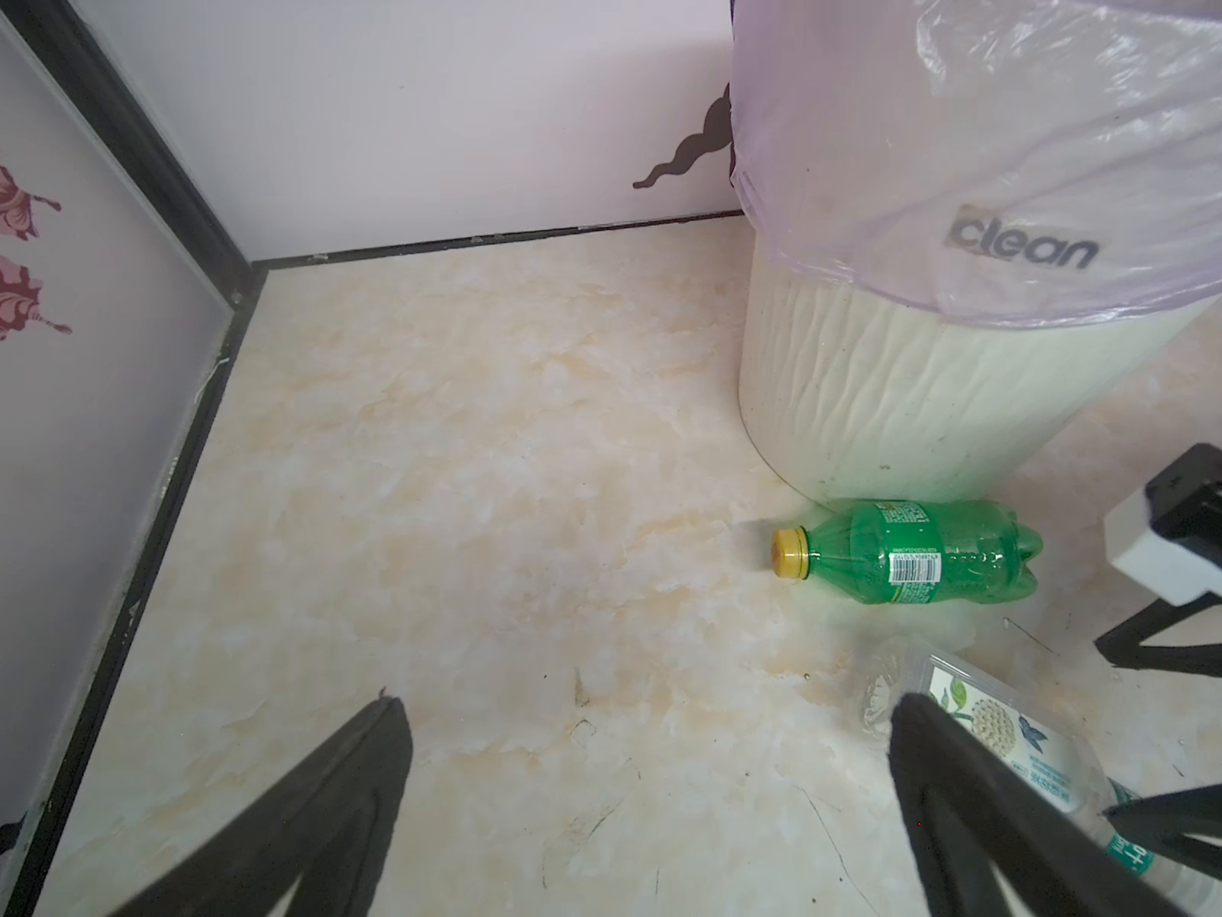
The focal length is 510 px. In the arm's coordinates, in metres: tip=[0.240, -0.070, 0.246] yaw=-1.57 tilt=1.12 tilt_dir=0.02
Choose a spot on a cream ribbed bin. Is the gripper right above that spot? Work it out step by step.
Cream ribbed bin: pixel (893, 397)
Spot straight below the gripper: (651, 816)
Offset right in the image ≈ 0.134 m
Offset up in the image ≈ 0.167 m
Image right, in the arm's axes = (cos(yaw), sin(yaw)) = (cos(-1.57), sin(-1.57)) = (0.001, -1.000)
Image up, in the arm's axes = (-sin(yaw), cos(yaw)) = (1.000, 0.001)
Move = offset right · image right + offset up · image up = 0.134 · (0.001, -1.000) + 0.167 · (1.000, 0.001) = (0.167, -0.134) m
Target = tip + move = (0.240, -0.070) + (0.167, -0.134) = (0.407, -0.204) m
Length of the move = √(0.167² + (-0.134)²) = 0.214 m
Lined up (within 0.02 m)? 0.214 ≥ 0.02, so no
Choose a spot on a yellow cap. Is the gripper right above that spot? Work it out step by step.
Yellow cap: pixel (790, 554)
Spot straight below the gripper: (651, 816)
Offset right in the image ≈ 0.090 m
Offset up in the image ≈ 0.125 m
Image right, in the arm's axes = (cos(yaw), sin(yaw)) = (cos(-1.57), sin(-1.57)) = (0.001, -1.000)
Image up, in the arm's axes = (-sin(yaw), cos(yaw)) = (1.000, 0.001)
Move = offset right · image right + offset up · image up = 0.090 · (0.001, -1.000) + 0.125 · (1.000, 0.001) = (0.125, -0.090) m
Target = tip + move = (0.240, -0.070) + (0.125, -0.090) = (0.365, -0.160) m
Length of the move = √(0.125² + (-0.090)²) = 0.154 m
Lined up (within 0.02 m)? 0.154 ≥ 0.02, so no
